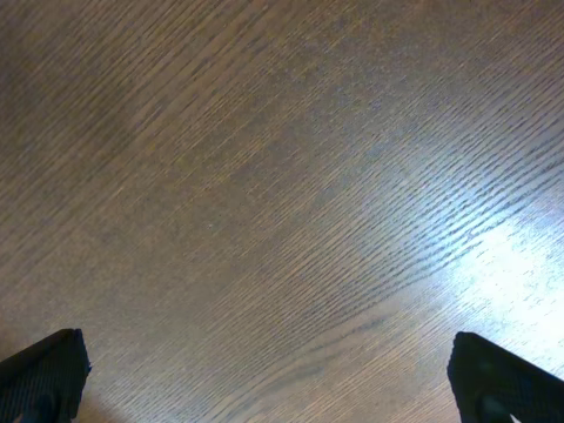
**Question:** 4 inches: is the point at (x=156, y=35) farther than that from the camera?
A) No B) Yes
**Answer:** B

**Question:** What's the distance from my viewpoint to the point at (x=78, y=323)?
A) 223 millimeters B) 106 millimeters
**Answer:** A

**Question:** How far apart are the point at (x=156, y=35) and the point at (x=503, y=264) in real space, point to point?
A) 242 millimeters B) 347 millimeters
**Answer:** A

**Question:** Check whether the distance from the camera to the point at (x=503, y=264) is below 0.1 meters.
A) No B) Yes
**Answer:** A

